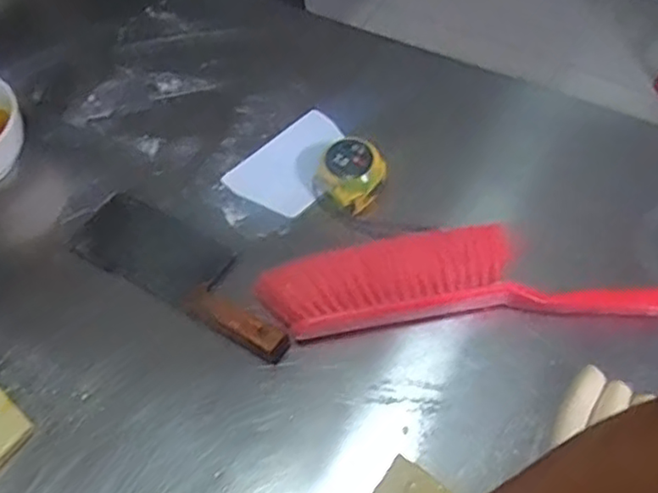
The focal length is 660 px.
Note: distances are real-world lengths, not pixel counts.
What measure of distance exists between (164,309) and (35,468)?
0.187 m

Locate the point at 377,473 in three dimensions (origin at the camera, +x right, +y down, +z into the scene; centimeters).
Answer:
(4.3, 20.1, 58.7)

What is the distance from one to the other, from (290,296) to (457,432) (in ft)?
0.654

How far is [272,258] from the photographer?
713 millimetres

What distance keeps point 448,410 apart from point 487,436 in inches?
1.62

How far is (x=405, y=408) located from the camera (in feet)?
2.030

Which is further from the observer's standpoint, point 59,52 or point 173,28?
point 59,52

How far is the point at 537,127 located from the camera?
0.852 metres

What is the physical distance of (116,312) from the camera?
68.4 cm

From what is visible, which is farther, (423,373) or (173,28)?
(173,28)

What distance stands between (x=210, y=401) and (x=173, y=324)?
0.303 ft

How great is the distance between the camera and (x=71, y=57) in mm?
1237

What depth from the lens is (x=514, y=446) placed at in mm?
598

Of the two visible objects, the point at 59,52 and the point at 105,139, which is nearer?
the point at 105,139

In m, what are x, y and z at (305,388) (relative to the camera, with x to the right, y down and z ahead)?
(-0.022, 0.137, 0.639)

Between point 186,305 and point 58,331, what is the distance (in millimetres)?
132

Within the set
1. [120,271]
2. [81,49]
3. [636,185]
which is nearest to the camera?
[120,271]

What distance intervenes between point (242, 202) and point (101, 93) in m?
0.273

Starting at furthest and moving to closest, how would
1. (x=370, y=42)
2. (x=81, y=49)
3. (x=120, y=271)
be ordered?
(x=81, y=49) → (x=370, y=42) → (x=120, y=271)

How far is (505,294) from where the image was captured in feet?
2.115

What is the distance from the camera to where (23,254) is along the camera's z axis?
74.4cm

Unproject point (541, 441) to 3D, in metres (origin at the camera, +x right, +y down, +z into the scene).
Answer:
(0.193, 0.177, 0.602)

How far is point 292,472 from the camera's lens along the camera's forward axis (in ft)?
1.949
